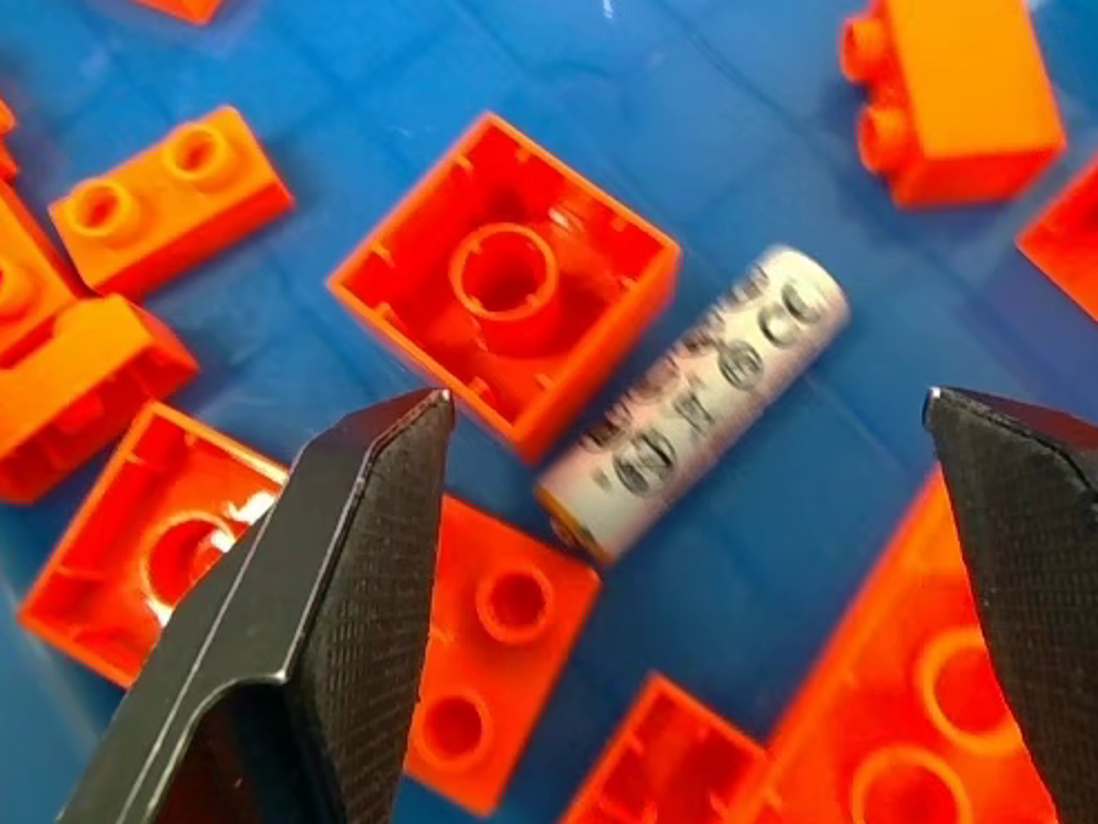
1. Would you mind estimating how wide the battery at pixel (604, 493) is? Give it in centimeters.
approximately 1.5 centimeters
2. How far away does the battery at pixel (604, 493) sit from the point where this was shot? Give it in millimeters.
approximately 122 millimeters
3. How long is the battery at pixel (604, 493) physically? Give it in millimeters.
approximately 55 millimeters
